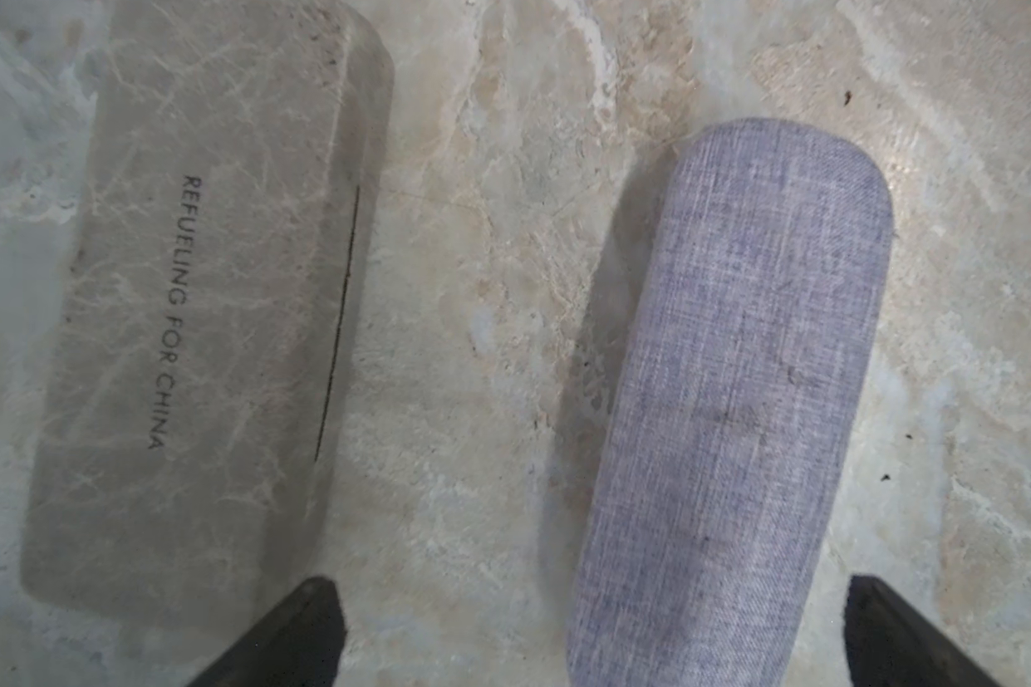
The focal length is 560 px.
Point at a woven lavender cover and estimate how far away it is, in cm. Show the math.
Location: (770, 254)
Edge pixels: (613, 409), (840, 465)
Span in the image = sqrt((840 - 613)^2 + (465 - 409)^2) = 234 px
Physical span ≈ 5.7 cm
Distance from the camera = focal length * physical span / span in the image = 560 * 5.7 / 234 = 13.6 cm
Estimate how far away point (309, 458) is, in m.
0.156
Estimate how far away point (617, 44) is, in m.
0.174
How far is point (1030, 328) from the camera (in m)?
0.172
